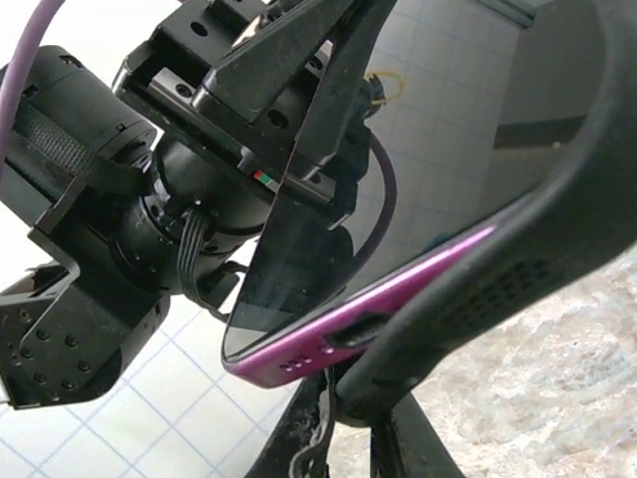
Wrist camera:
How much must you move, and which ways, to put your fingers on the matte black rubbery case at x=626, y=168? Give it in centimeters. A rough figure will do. 2 cm to the right, 6 cm up and 3 cm back
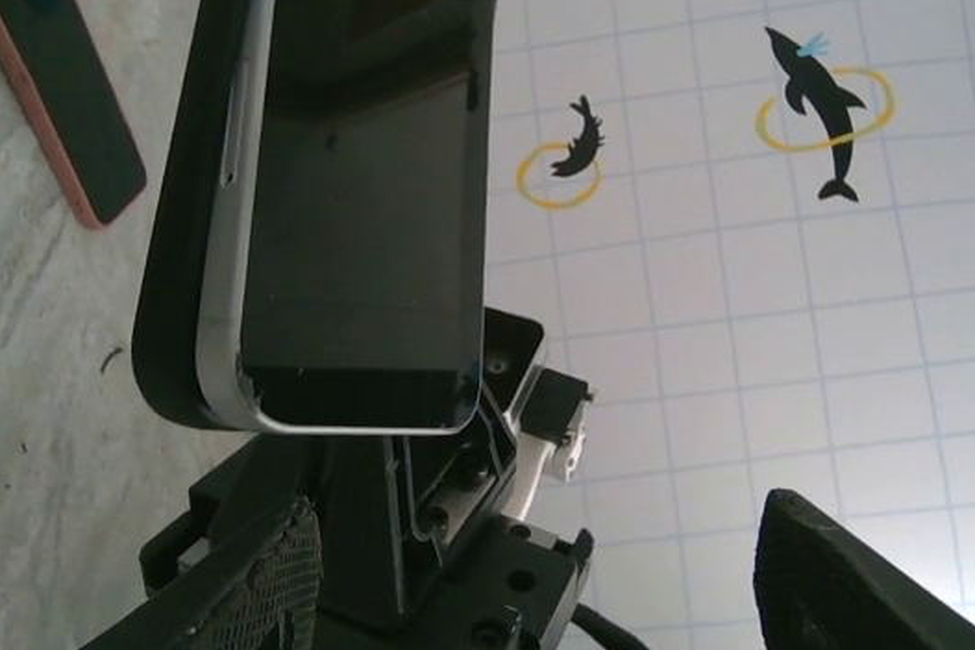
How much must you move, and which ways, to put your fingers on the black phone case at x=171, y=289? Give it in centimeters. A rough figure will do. 5 cm to the left, 2 cm up and 2 cm forward
